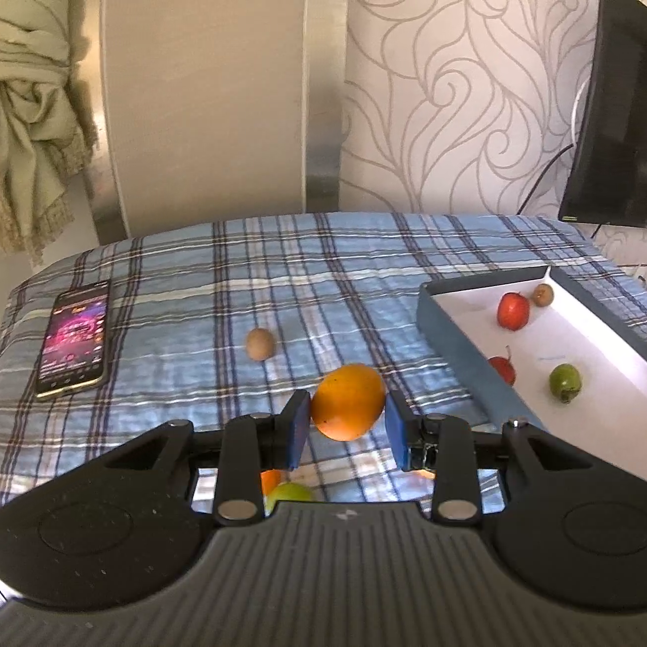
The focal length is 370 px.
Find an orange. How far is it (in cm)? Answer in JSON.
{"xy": [348, 400], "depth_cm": 14.3}
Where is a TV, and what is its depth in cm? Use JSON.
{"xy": [646, 138], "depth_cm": 55.5}
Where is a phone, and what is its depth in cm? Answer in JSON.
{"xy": [74, 342], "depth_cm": 27.7}
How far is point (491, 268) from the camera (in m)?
0.433
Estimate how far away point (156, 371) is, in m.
0.271
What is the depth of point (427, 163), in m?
0.605
